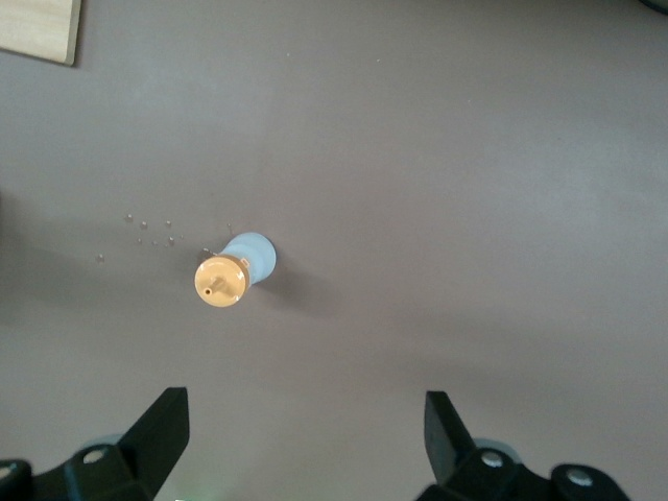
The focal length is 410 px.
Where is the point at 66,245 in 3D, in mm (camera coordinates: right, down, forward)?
(-390, -9, 578)

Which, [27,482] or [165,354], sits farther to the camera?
[165,354]

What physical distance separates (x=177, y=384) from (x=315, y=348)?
0.718 ft

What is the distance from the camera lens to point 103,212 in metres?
0.57

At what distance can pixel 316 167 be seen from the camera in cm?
54.9

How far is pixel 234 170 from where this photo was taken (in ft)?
1.81

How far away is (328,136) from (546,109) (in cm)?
29.0

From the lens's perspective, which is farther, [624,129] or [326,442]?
[326,442]

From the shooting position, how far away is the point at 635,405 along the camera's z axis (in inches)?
23.28

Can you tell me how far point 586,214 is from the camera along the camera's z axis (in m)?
0.55

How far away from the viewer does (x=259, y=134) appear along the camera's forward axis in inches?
21.40

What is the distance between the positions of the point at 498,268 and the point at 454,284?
0.06 meters

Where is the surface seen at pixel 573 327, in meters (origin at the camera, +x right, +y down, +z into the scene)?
(0.340, 0.108, 0.575)

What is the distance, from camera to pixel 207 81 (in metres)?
0.53

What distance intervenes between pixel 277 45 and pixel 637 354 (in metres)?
0.66

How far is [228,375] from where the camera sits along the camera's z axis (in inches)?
23.75

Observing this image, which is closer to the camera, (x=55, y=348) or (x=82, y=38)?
(x=82, y=38)
